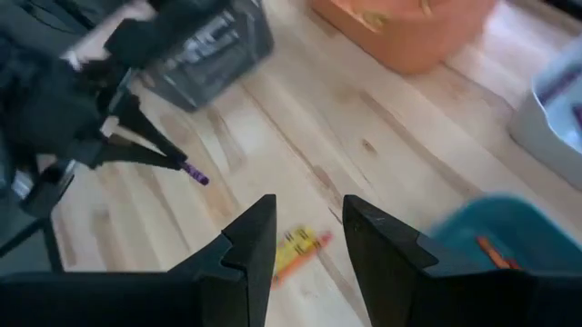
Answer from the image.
[request] The orange crayon at (491, 251) is the target. How far do I shift sideways and vertically to align? Roughly is fine.
[reply] Roughly 185mm right and 124mm down.
[request] How far does the hand have to reach forward to get level with the orange crayon at (491, 251)? Roughly is fine.
[reply] Close to 138mm.
